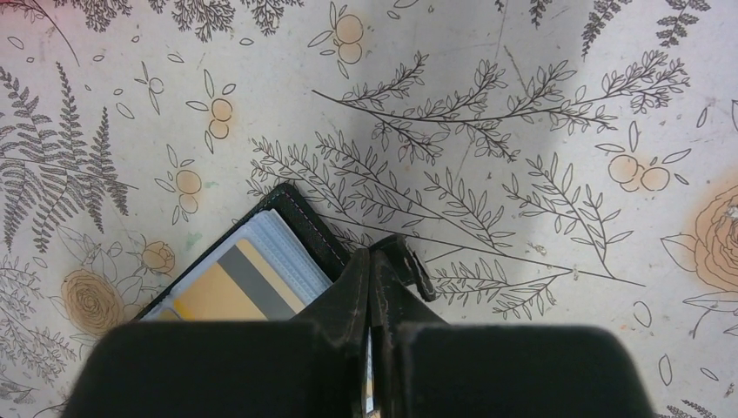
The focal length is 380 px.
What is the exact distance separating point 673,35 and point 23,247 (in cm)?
30.0

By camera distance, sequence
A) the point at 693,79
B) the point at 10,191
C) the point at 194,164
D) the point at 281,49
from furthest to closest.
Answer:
the point at 10,191 > the point at 194,164 > the point at 281,49 > the point at 693,79

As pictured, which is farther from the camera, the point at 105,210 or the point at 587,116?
the point at 105,210

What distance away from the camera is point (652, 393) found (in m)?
0.142

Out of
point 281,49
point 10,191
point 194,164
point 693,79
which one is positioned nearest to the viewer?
point 693,79

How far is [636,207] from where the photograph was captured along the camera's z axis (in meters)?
0.127

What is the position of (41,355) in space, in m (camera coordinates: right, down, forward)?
(-0.195, 0.084, 0.220)

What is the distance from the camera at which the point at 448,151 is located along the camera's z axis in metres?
0.136

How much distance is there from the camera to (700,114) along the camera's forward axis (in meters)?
0.116

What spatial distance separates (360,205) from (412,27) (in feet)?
0.218

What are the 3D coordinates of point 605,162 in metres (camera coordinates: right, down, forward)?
(0.078, -0.017, 0.125)

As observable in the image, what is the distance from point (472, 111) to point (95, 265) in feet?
0.644

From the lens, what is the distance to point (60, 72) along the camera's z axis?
16.5 cm

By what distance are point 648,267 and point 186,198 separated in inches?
7.31

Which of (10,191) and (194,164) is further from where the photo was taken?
(10,191)

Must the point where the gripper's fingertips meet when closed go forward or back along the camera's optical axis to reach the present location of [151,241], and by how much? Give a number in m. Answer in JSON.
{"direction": "forward", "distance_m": 0.029}

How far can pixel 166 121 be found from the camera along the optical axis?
0.523 ft

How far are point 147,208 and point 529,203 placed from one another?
6.52 inches

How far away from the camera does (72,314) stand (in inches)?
8.05

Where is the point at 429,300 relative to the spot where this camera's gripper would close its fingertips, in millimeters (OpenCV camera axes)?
(24, 17, 4)

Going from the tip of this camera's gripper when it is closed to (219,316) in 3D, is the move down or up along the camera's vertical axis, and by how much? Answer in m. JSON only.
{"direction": "down", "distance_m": 0.028}

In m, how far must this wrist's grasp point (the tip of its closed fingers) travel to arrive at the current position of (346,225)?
0.017

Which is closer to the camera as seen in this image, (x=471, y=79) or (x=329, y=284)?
(x=471, y=79)

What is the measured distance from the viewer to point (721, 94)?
11.4cm

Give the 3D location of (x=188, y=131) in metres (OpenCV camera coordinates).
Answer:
(-0.078, -0.034, 0.158)

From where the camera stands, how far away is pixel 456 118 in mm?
133

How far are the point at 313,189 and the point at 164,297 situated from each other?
94 millimetres
